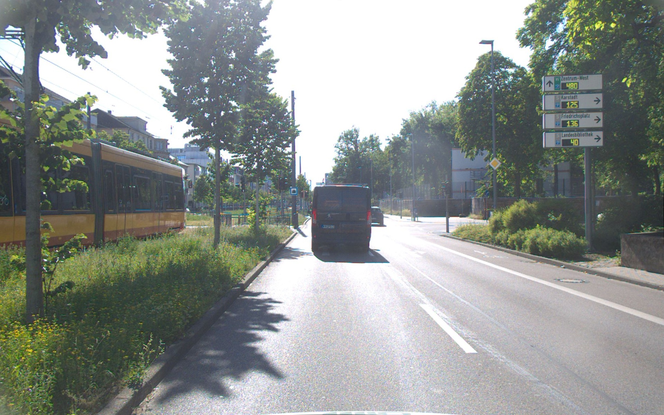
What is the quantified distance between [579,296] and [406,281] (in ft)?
11.0

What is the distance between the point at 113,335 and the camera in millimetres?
5352

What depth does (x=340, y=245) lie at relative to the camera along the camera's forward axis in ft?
58.9

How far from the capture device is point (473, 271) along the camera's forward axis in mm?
13491

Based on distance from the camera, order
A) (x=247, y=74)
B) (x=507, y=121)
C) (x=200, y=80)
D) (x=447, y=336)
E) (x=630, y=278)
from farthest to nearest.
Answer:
(x=507, y=121), (x=247, y=74), (x=200, y=80), (x=630, y=278), (x=447, y=336)

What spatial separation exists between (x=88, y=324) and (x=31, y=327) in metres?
0.49

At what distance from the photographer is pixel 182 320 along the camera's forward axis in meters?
6.06

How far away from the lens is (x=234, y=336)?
257 inches

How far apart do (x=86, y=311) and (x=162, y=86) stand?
428 inches

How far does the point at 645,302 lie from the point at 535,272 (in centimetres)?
428

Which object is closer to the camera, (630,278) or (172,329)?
(172,329)

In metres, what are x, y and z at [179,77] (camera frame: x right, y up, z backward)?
(-4.22, 3.23, -14.92)

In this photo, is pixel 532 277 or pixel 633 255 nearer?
pixel 532 277

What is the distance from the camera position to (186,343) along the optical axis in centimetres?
601

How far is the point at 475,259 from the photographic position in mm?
16820

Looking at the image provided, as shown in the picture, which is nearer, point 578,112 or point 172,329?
point 172,329

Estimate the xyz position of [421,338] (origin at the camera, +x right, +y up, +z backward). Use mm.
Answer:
(983, -1500, -6564)

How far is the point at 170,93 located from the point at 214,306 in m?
9.83

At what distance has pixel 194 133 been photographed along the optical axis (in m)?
15.8

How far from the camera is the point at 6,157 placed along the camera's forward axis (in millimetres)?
5591

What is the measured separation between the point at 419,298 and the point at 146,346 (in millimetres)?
5105

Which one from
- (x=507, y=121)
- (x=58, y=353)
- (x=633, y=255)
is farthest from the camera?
(x=507, y=121)

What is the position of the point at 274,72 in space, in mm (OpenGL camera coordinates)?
(-1732, 3468, -15441)
